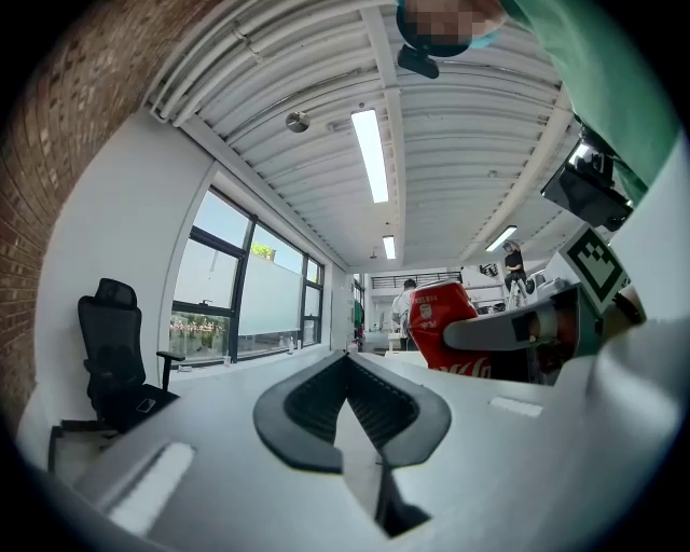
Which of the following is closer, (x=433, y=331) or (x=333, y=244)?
(x=433, y=331)

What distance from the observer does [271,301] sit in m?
2.71

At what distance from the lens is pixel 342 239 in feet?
12.80

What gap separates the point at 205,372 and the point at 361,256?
4439 millimetres

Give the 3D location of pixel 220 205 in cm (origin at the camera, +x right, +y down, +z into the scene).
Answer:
(-165.1, -94.1, 181.2)

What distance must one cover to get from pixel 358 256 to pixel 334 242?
1103 mm

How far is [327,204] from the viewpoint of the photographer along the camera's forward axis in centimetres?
264.1

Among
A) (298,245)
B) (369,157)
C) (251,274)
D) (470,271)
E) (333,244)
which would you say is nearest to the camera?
(369,157)

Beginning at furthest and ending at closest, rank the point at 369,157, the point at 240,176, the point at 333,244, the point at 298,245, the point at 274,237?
the point at 333,244 → the point at 298,245 → the point at 274,237 → the point at 240,176 → the point at 369,157

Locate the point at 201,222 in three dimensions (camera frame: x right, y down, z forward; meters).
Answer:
(-1.706, -0.630, 1.557)

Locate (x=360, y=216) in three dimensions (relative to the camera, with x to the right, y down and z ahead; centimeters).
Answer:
(33.8, -109.9, 294.6)

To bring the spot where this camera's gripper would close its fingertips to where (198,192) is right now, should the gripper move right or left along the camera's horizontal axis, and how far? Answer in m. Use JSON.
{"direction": "left", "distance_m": 1.492}

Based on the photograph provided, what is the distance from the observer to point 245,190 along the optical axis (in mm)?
1845

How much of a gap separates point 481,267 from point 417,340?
21.683ft

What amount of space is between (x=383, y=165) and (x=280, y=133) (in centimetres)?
116.2

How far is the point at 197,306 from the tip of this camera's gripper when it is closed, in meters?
2.16

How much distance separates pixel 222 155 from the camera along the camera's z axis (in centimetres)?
136.6

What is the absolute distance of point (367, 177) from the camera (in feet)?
6.66

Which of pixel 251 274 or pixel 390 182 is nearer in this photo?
pixel 390 182

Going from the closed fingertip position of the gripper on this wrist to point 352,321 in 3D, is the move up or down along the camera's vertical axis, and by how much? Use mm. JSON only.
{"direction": "down", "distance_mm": 1272}

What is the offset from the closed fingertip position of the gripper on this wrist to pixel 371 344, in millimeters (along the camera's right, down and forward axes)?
(963, 2302, 5098)

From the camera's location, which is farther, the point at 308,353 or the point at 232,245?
the point at 308,353

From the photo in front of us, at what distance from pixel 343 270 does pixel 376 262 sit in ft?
3.77

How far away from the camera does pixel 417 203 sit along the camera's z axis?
96.72 inches

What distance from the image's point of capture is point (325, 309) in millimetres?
4337

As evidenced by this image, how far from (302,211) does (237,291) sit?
5.782 feet

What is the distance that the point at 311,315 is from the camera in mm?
3908
